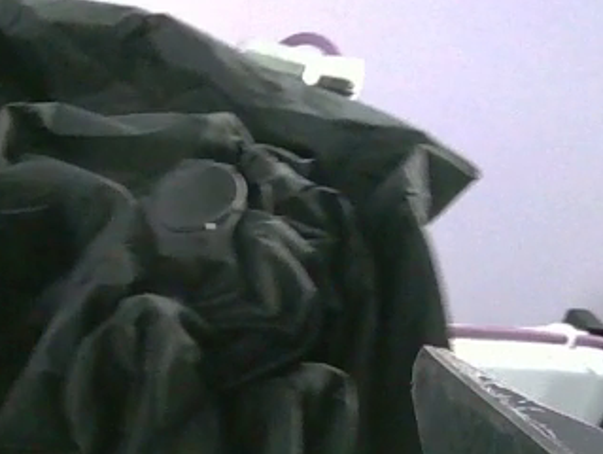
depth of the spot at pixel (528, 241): 80.0 centimetres
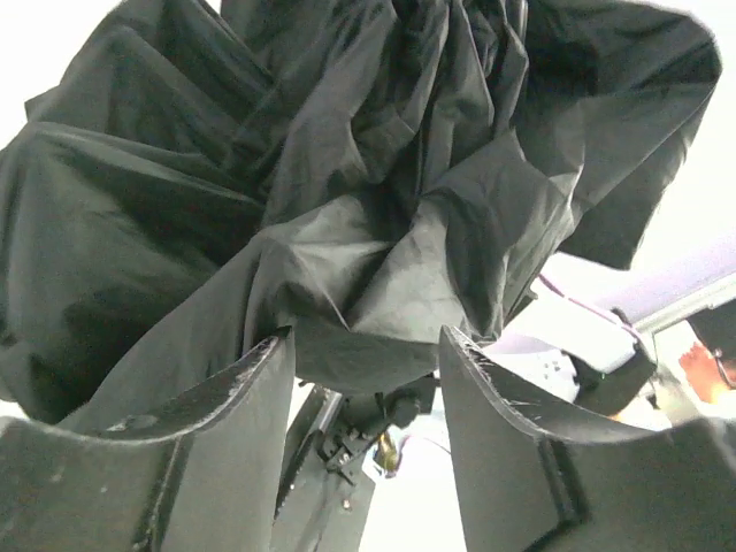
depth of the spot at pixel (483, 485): 8.2 centimetres
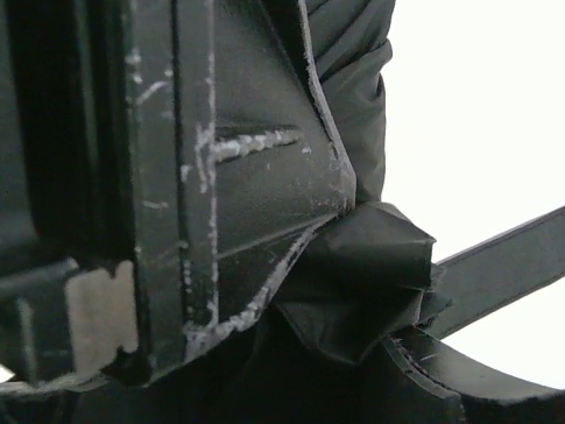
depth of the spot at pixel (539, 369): 22.5 centimetres
